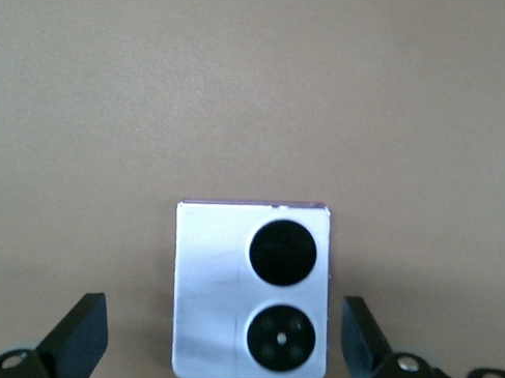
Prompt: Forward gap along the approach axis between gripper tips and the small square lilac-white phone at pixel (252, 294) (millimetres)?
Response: 23 millimetres in the pointing direction.

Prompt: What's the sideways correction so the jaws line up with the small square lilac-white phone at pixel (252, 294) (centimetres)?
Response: Probably 1.0 centimetres right.

